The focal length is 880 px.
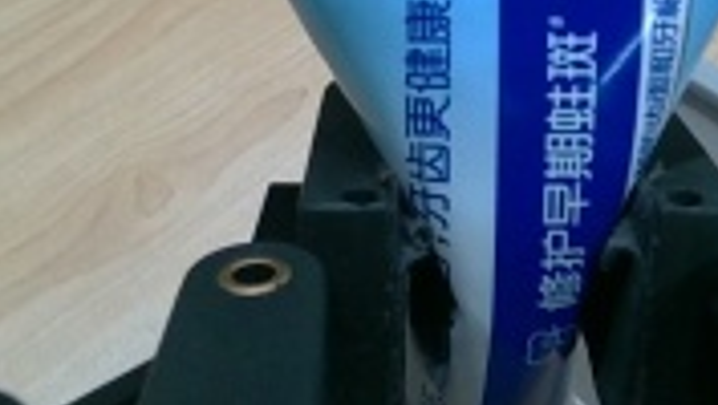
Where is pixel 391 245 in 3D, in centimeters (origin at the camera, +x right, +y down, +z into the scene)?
(0.3, 0.4, 8.0)

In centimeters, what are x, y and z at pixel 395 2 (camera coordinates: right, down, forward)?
(0.3, -1.7, 7.5)

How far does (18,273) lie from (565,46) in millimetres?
215

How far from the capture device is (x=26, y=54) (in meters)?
0.289

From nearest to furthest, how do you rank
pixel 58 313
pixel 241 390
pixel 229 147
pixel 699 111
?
pixel 241 390, pixel 699 111, pixel 58 313, pixel 229 147

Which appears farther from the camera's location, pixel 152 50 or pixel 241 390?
pixel 152 50

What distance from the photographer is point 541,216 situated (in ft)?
0.267

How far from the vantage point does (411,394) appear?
0.093 meters

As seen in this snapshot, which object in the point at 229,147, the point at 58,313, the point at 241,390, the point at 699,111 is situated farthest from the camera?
the point at 229,147

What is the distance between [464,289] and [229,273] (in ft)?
0.076

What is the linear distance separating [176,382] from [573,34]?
0.139 ft

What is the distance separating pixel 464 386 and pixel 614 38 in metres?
0.038

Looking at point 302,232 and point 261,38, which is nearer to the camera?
point 302,232

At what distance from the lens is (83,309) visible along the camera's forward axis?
0.250m

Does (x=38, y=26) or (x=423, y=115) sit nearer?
(x=423, y=115)

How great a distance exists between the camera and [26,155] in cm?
27.2

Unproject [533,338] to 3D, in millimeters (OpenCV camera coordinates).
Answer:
(17, 13, 87)

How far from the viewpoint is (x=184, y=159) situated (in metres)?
0.272

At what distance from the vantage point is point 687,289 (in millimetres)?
79

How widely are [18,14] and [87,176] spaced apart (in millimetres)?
70

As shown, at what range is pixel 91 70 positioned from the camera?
0.287m

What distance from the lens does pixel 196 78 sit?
28.6 centimetres

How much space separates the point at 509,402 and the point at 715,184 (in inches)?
1.16
